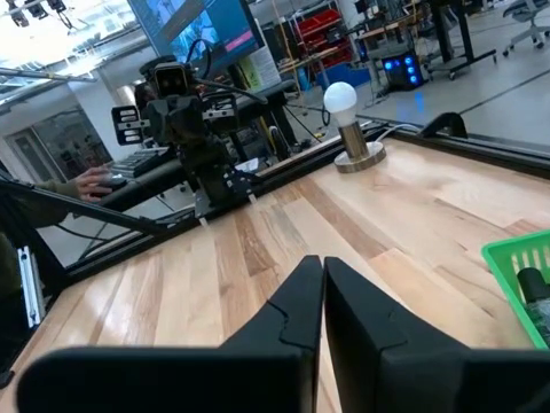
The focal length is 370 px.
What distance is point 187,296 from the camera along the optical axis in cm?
51.2

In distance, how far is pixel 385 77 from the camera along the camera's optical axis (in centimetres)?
440.3

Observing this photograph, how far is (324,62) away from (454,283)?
4442 mm

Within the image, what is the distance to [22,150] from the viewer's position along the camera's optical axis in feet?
13.66

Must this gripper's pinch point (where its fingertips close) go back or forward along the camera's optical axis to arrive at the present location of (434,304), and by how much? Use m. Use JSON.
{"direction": "forward", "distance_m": 0.205}

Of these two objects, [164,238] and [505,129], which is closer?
[164,238]

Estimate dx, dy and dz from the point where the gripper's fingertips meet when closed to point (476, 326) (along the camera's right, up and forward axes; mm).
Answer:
(140, -72, 169)

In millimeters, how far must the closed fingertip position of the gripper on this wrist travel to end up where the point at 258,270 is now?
395

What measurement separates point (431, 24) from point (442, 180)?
465.5 cm

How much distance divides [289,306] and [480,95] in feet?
13.06

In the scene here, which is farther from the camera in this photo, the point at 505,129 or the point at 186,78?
the point at 505,129

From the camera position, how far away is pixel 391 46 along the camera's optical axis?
13.786 ft

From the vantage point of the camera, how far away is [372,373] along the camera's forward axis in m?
0.06

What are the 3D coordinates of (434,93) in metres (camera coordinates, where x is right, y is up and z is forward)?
(1.747, 1.231, 3.996)

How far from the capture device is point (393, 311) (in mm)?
70

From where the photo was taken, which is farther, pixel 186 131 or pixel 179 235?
pixel 179 235

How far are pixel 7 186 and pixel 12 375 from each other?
0.34 metres

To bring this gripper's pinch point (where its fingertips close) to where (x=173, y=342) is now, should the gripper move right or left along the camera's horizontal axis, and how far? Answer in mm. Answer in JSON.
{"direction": "left", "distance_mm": 130}

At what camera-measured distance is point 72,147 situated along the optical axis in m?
4.34

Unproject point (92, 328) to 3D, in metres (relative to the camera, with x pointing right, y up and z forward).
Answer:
(-0.263, -0.176, 0.541)

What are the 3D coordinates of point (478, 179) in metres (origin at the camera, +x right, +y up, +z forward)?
(0.263, 0.035, 0.470)

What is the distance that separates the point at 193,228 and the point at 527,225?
1.894 ft

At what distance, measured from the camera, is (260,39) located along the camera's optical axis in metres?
1.01

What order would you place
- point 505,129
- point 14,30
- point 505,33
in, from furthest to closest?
point 505,33 > point 14,30 > point 505,129

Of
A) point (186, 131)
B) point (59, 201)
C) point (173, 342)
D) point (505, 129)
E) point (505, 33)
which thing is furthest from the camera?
point (505, 33)

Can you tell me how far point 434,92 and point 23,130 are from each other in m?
4.54

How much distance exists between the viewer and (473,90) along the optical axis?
3618mm
